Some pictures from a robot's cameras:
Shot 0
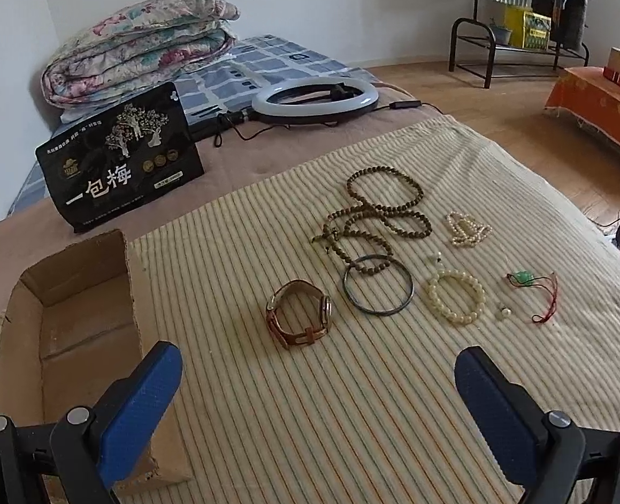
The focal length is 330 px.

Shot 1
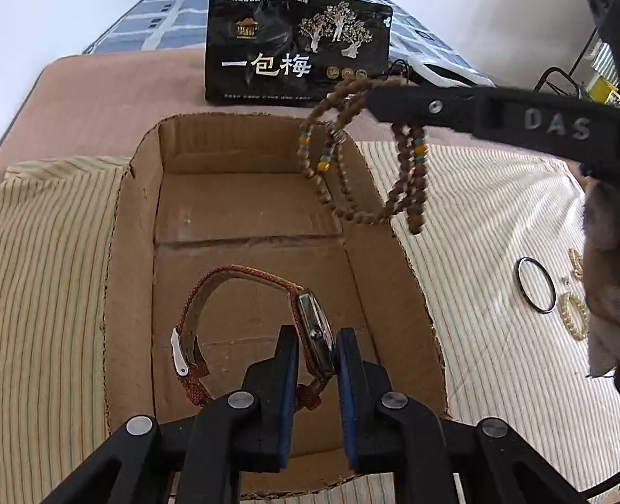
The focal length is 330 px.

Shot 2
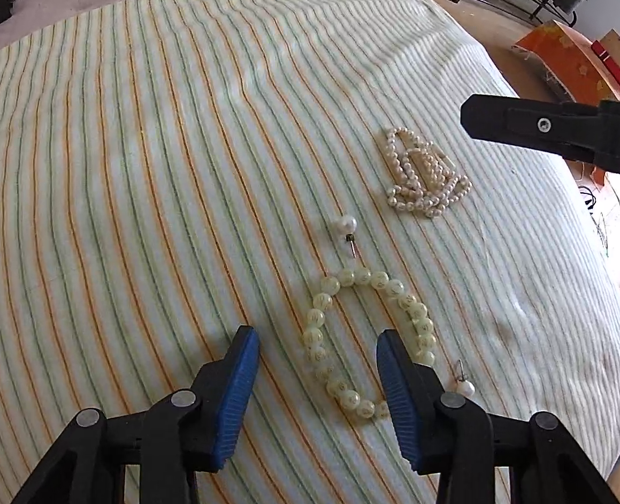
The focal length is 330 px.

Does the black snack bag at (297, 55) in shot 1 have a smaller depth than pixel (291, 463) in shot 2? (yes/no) no
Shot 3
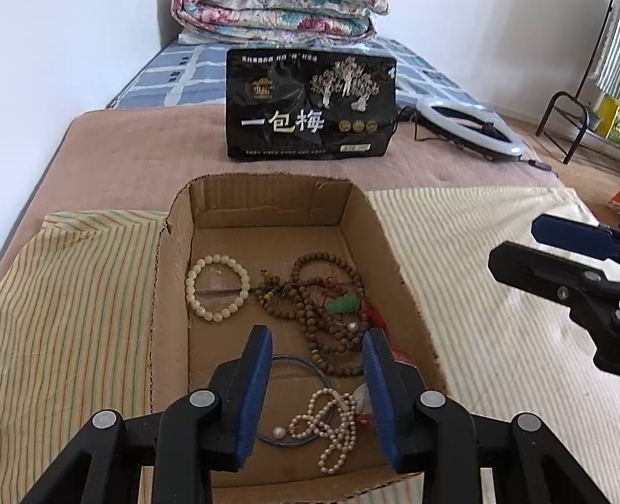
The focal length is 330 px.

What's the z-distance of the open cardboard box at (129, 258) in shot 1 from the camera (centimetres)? 18.7 centimeters
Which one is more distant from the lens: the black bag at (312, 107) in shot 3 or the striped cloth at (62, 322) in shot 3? the black bag
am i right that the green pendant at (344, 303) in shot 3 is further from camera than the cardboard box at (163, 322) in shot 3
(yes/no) yes
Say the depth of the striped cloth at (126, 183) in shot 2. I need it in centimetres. 12.1 centimeters
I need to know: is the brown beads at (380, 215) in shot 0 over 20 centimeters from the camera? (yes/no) yes
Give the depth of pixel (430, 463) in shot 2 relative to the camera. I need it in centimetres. 5.9 centimeters
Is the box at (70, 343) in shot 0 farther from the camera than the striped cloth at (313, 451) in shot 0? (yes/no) yes
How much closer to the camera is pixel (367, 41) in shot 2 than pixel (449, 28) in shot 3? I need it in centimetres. 117.8 centimeters
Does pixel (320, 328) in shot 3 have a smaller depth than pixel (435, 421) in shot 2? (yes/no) no
